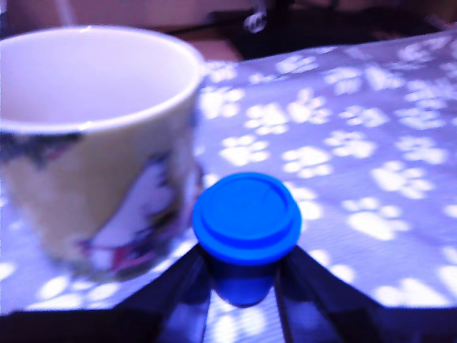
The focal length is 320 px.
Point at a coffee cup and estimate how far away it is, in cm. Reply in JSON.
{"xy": [92, 143], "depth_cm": 8.8}
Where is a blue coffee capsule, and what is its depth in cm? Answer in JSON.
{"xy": [246, 221], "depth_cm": 9.9}
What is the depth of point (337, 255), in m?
0.151
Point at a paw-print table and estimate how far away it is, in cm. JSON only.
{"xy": [370, 143], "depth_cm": 22.6}
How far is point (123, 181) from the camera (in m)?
0.102
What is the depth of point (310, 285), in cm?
8.7
